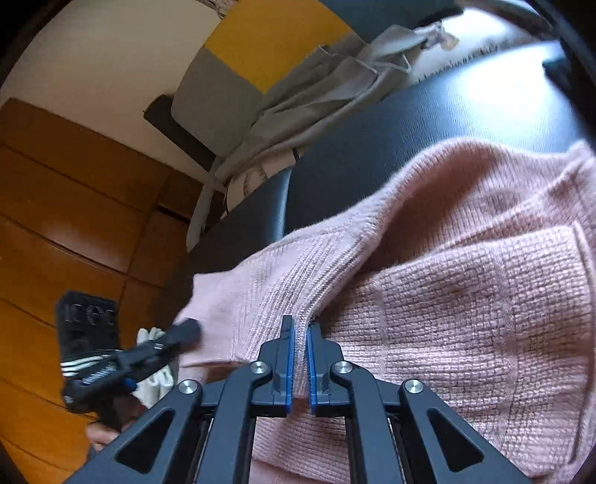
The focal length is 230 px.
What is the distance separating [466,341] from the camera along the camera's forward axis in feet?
0.257

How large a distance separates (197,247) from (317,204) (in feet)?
1.335

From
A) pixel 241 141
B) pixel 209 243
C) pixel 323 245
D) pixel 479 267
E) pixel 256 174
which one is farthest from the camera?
pixel 241 141

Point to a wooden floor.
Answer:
(56, 223)

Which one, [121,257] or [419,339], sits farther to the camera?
[121,257]

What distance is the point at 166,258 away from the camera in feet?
3.472

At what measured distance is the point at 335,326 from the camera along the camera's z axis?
0.436 feet

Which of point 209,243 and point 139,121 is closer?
point 209,243

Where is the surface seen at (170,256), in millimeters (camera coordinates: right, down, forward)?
(-669, -17, 1075)

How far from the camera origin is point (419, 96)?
0.541 ft

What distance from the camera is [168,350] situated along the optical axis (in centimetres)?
14.6

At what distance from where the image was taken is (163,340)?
0.476 ft

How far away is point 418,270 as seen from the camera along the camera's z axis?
0.102 m

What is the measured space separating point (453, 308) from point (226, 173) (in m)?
0.817

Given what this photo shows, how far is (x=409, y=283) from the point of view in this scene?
0.343 feet

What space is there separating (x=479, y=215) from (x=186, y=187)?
1440 millimetres

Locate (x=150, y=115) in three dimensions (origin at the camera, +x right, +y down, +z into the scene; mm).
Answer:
(-704, -690, 758)

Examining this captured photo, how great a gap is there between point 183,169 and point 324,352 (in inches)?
56.04
